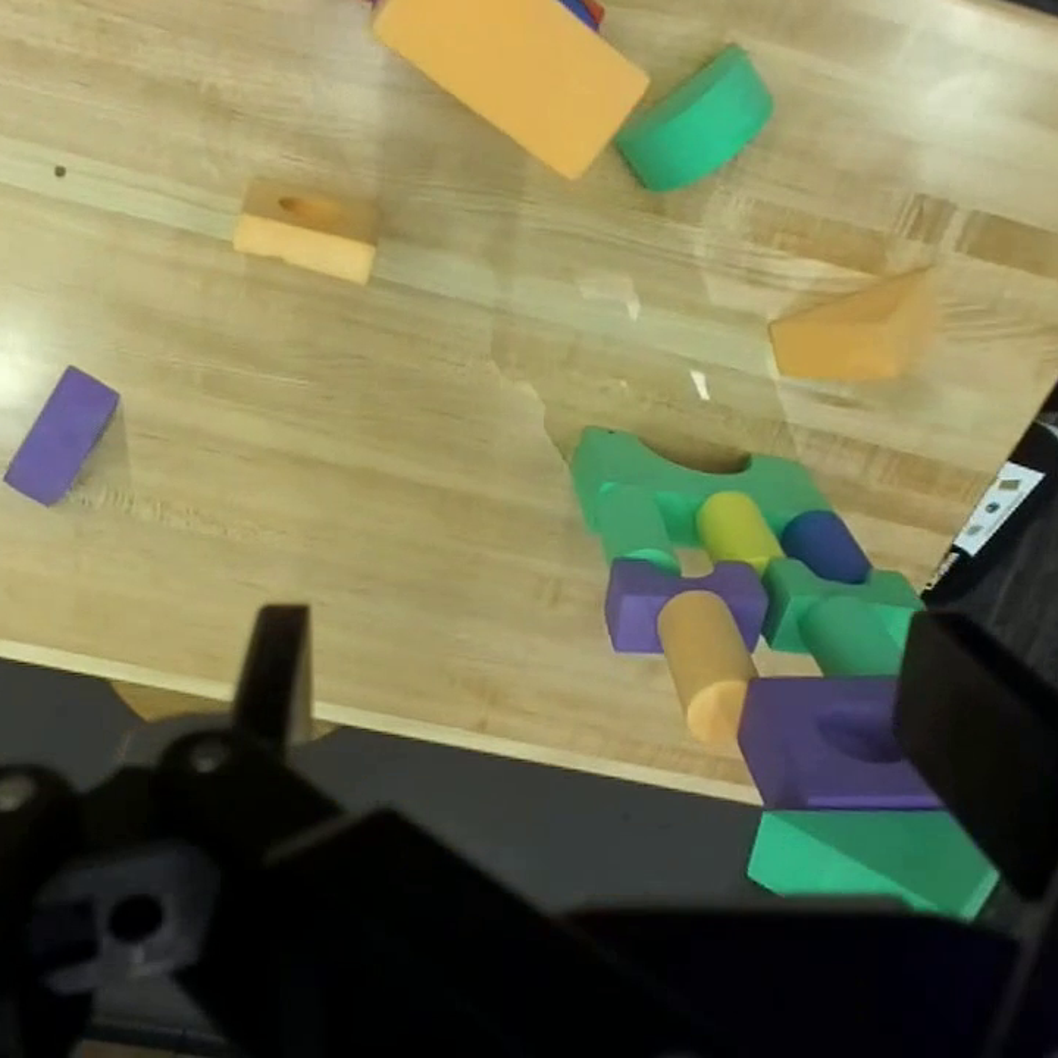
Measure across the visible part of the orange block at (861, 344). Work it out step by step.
Actual span ≈ 5.4 cm
Edges: (846, 297), (873, 378)
Apparent span = √((873 - 846)² + (378 - 297)²) = 85 px
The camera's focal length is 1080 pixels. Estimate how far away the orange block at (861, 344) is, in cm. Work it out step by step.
Depth = focal length · actual span / apparent span = 1080 · 5.4 / 85 = 68.6 cm
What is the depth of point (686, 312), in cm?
67.8
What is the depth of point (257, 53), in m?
0.592
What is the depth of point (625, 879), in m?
2.443
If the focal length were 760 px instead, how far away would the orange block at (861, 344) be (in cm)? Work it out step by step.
Depth = focal length · actual span / apparent span = 760 · 5.4 / 85 = 48.3 cm
